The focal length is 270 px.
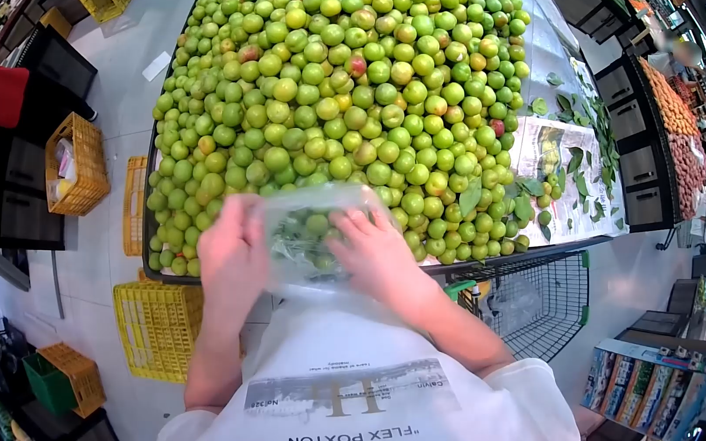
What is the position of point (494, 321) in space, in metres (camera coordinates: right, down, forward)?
(0.694, 0.498, 1.132)

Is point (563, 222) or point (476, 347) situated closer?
point (476, 347)

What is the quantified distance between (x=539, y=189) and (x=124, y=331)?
1522 millimetres

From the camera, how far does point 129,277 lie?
130.0 cm

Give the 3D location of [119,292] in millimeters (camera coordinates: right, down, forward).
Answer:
(-916, 293, 740)

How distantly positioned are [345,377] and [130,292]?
101.1cm

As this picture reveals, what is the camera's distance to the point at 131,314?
733mm

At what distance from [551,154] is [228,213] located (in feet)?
2.61

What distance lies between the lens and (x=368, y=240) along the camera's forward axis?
0.33 meters

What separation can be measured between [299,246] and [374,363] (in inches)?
9.69

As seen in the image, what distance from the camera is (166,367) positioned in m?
0.74

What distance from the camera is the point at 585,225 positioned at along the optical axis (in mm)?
625

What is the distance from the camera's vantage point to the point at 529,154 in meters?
0.60

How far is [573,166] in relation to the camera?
2.013ft

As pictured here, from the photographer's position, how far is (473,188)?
0.48 m

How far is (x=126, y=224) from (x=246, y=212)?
0.93 m

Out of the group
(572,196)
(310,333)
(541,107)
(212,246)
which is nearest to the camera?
(212,246)

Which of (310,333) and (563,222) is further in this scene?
(563,222)

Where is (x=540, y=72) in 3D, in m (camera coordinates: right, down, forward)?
(0.501, -0.386, 0.508)

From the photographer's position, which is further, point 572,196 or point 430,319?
point 572,196

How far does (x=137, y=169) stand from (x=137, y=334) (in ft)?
2.13

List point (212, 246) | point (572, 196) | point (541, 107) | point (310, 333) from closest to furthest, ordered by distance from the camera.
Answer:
point (212, 246) < point (310, 333) < point (541, 107) < point (572, 196)

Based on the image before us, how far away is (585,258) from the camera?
860 millimetres
